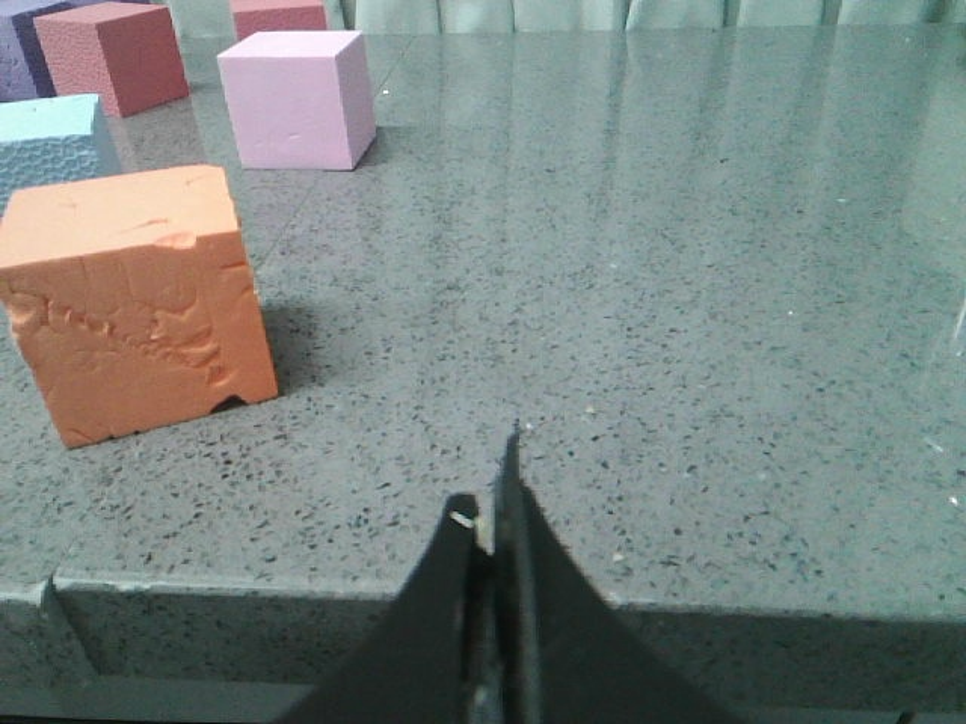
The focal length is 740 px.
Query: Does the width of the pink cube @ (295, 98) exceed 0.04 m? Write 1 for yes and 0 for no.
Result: 1
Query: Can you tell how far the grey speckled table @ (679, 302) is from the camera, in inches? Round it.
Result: It's about 11 in away.
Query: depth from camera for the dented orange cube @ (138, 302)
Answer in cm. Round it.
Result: 21 cm, roughly.
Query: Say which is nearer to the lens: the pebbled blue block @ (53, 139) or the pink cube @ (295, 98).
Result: It looks like the pebbled blue block is nearer.
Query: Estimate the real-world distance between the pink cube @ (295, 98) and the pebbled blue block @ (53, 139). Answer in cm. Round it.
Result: My estimate is 13 cm.
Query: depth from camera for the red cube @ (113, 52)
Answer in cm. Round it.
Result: The depth is 49 cm.
